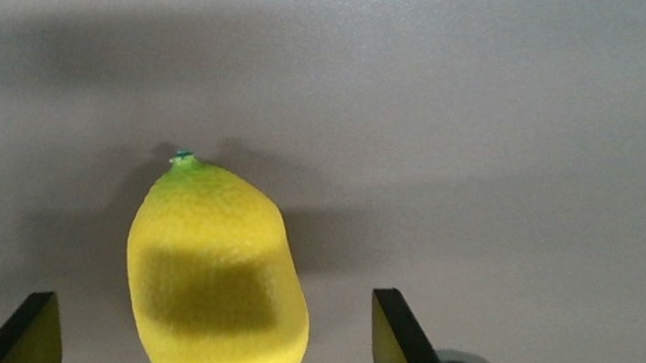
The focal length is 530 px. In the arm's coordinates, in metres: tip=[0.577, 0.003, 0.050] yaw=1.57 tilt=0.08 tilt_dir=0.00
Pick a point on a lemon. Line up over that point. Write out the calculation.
Lemon: pixel (219, 307)
Going straight down, the gripper lands at: (217, 295)
Gap right in the picture ≈ 0.001 m
Gap up in the picture ≈ -0.003 m
Picture right, in the arm's axes = (cos(yaw), sin(yaw)) = (cos(1.57), sin(1.57)) = (0.001, 1.000)
Picture up, in the arm's axes = (-sin(yaw), cos(yaw)) = (-1.000, 0.001)
Move = gap right * picture right + gap up * picture up = 0.001 * (0.001, 1.000) + (-0.003) * (-1.000, 0.001) = (0.003, 0.001) m
New position = tip + move = (0.577, 0.003) + (0.003, 0.001) = (0.580, 0.004) m
Length of the move = sqrt(0.003^2 + 0.001^2) = 0.003 m
Lined up before moving (within 0.02 m)? 0.003 < 0.02, so yes
